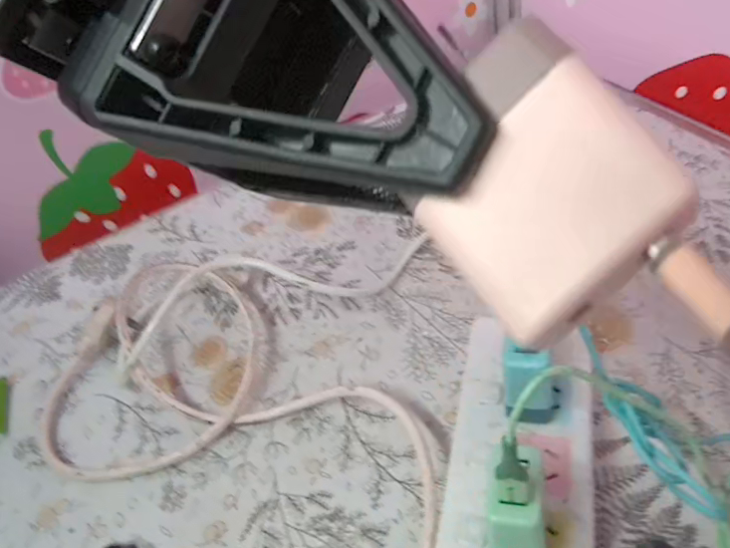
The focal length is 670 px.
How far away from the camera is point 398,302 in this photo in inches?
20.98

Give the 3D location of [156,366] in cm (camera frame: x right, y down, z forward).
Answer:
(-15.9, 6.3, 53.0)

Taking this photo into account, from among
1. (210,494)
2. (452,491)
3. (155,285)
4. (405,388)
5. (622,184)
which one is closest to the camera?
(622,184)

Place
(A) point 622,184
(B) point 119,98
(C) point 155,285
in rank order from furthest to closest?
1. (C) point 155,285
2. (B) point 119,98
3. (A) point 622,184

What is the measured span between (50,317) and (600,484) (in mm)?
460

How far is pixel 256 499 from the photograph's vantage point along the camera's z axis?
433mm

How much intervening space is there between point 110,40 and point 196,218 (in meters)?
0.54

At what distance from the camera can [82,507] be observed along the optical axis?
0.45 metres

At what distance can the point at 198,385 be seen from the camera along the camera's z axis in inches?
19.95

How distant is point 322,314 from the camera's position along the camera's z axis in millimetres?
538

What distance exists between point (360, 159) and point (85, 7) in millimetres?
69

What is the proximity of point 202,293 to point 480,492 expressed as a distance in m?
0.30

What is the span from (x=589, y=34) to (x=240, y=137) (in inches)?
28.03

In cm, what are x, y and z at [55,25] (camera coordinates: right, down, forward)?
(-6.6, -5.0, 14.0)

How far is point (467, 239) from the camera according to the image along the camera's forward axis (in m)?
0.12

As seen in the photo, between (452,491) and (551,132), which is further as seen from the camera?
(452,491)

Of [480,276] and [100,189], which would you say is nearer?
[480,276]

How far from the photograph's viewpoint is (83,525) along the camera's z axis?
1.452 ft

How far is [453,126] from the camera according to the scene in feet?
0.39

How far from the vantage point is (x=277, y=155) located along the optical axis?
130mm

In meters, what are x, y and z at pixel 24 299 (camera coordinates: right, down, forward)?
(-0.304, 0.018, 0.616)

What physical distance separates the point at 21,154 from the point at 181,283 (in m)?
0.22

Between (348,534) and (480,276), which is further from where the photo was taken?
(348,534)
